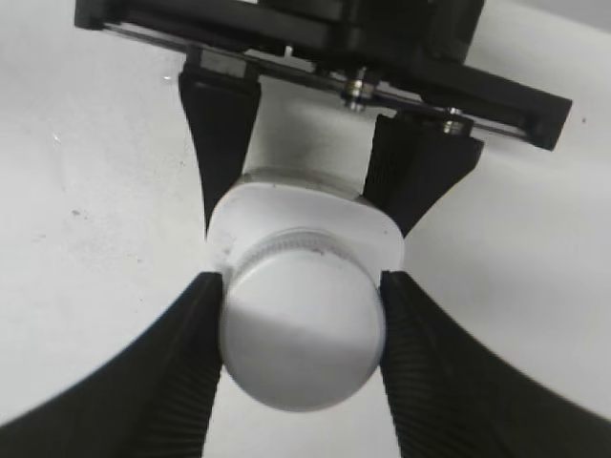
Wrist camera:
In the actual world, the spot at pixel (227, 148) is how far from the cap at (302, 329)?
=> Around 2.4 inches.
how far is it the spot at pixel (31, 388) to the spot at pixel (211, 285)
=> Roughly 7.1 inches.
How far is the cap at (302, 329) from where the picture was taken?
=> Close to 3.9 inches.
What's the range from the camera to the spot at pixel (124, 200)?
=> That's 9.1 inches.
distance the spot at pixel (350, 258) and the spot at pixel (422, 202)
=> Around 2.2 inches, point to point.
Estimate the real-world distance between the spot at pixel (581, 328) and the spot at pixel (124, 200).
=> That's roughly 9.5 inches.
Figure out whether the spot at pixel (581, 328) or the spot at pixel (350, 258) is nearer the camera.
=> The spot at pixel (350, 258), by the look of it.
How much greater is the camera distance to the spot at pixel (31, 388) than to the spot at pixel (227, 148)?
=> That's about 3.7 inches.
